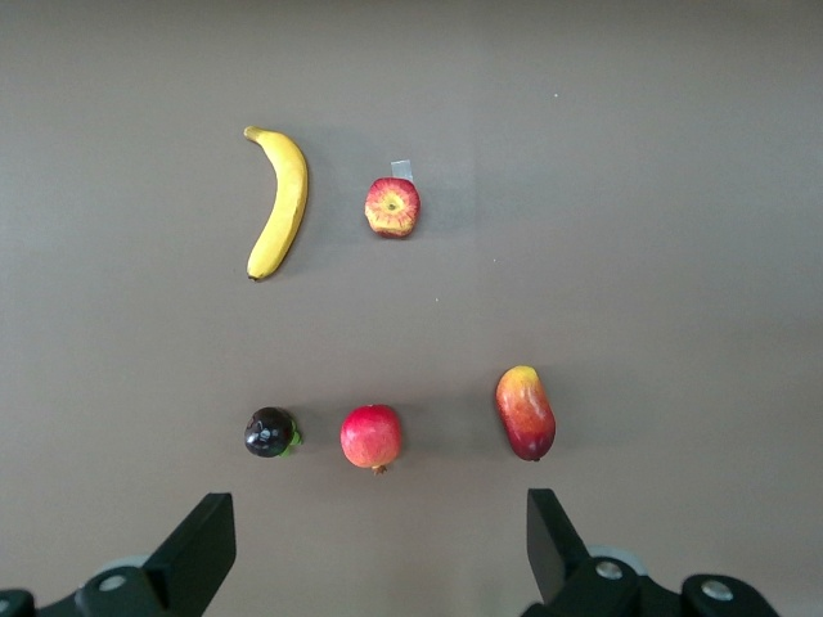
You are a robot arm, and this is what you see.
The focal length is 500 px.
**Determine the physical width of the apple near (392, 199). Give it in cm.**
Maybe 6.3 centimeters.

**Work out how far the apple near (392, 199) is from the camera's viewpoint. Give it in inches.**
Maybe 22.7 inches.

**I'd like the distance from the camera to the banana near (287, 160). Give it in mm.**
About 609 millimeters from the camera.

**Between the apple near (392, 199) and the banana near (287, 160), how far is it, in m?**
Straight line: 0.146 meters.

